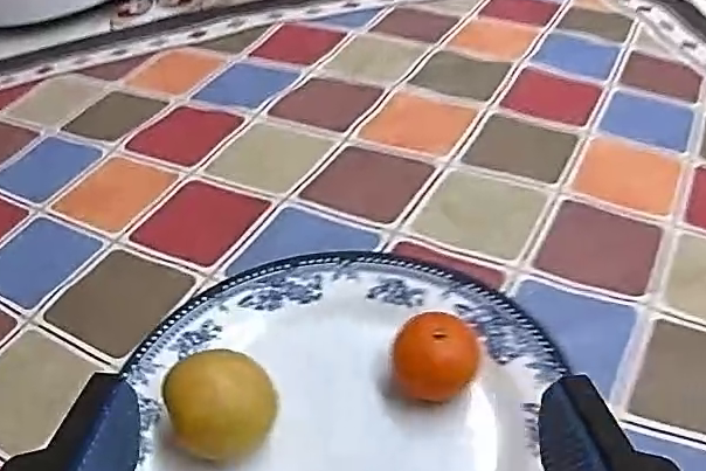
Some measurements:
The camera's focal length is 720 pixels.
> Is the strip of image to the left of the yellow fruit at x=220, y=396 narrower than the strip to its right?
Yes
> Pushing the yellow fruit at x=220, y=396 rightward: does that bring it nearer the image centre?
Yes
